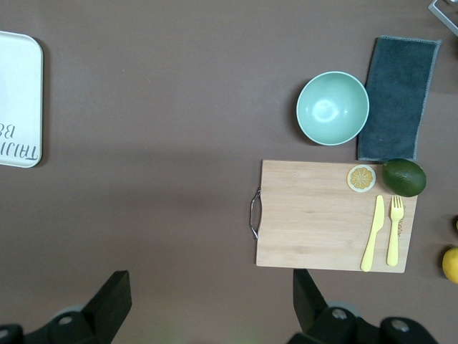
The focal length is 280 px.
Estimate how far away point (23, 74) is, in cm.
55.6
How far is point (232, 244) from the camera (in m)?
0.613
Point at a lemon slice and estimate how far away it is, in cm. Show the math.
Location: (361, 178)
Edge pixels: (347, 178), (376, 178)
Apparent size = 376 − 347 = 29 px
Actual size ≈ 5.9 cm
Depth = focal length × actual size ÷ apparent size = 280 × 5.9 ÷ 29 = 57.0 cm
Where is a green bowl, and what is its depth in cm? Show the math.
Location: (333, 103)
Edge pixels: (332, 72), (332, 145)
Apparent size = 145 − 72 = 73 px
Actual size ≈ 13.5 cm
Depth = focal length × actual size ÷ apparent size = 280 × 13.5 ÷ 73 = 51.8 cm
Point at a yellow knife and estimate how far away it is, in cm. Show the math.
Location: (379, 214)
Edge pixels: (365, 271), (382, 198)
Apparent size = √((382 − 365)² + (271 − 198)²) = 75 px
Actual size ≈ 16.5 cm
Depth = focal length × actual size ÷ apparent size = 280 × 16.5 ÷ 75 = 61.6 cm
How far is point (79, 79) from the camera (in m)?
0.559
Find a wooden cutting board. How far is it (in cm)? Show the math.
Location: (315, 223)
Edge pixels: (262, 212), (413, 219)
Apparent size = √((413 − 262)² + (219 − 212)²) = 151 px
Actual size ≈ 32.6 cm
Depth = focal length × actual size ÷ apparent size = 280 × 32.6 ÷ 151 = 60.5 cm
